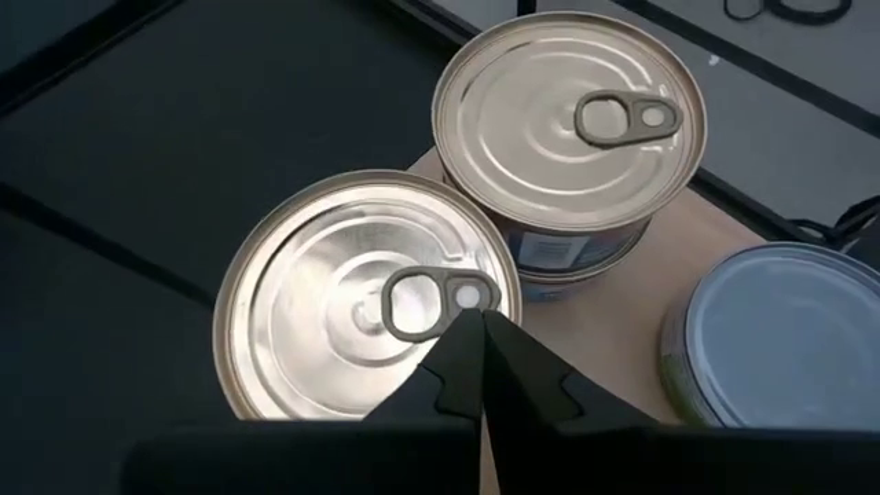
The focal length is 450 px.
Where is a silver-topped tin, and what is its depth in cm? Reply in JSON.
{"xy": [312, 362], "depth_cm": 12.0}
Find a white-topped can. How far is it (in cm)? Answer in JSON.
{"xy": [569, 109], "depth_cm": 14.8}
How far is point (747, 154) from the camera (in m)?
1.190
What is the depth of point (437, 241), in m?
0.133
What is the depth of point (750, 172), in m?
1.170
